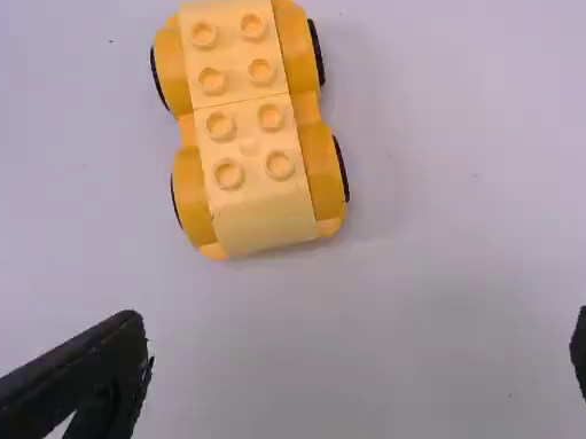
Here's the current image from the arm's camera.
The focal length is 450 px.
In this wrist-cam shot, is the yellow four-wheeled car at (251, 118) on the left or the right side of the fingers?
Left
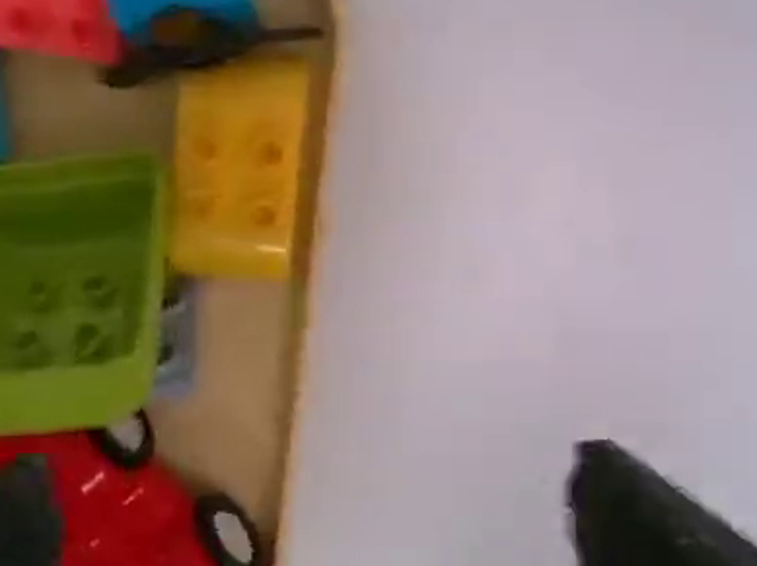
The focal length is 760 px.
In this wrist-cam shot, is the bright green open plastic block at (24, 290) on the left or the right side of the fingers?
Left
